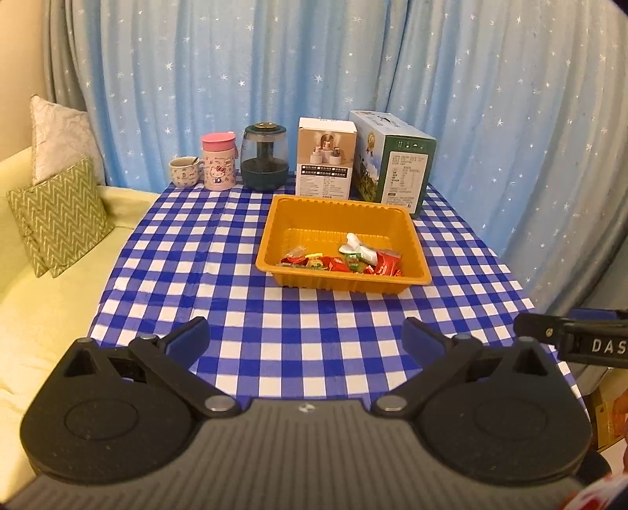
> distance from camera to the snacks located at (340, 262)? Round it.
~49 cm
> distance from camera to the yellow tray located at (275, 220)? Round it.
~53 cm
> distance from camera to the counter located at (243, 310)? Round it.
~43 cm
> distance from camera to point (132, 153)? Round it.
~109 cm
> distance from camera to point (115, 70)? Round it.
~84 cm
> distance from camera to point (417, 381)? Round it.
~7 cm
